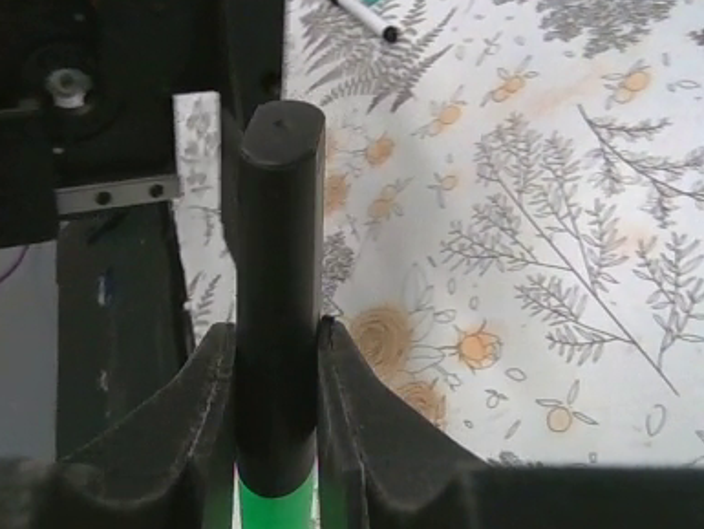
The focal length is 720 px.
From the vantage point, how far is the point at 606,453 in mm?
258

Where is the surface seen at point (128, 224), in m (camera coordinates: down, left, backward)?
(-0.031, 0.173, -0.545)

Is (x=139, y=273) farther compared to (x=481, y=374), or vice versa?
(x=139, y=273)

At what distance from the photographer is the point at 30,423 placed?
50.9 cm

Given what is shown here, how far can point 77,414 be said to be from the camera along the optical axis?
473mm

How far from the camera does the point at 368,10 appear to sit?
17.84 inches

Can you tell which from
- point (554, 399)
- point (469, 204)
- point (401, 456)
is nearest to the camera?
point (401, 456)

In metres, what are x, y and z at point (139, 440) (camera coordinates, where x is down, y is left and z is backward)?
(0.021, 0.025, -0.083)

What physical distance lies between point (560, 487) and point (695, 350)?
24.4cm

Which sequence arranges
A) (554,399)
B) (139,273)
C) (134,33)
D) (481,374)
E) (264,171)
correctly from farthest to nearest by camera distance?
(139,273), (481,374), (554,399), (134,33), (264,171)

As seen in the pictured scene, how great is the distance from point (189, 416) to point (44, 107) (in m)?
0.177

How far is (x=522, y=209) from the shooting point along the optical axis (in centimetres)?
32.4

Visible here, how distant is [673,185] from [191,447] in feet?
0.830

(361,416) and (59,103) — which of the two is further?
(59,103)

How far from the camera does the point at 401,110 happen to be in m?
0.403

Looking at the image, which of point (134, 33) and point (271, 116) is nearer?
point (271, 116)

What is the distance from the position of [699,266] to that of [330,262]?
7.11 inches

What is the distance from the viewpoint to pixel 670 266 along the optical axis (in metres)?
0.273

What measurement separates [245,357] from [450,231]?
0.756ft

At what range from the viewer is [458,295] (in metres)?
0.325

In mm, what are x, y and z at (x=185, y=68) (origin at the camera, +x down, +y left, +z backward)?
(-67, 57, -238)

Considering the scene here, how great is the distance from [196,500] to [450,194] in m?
0.300

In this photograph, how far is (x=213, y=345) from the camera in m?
0.124
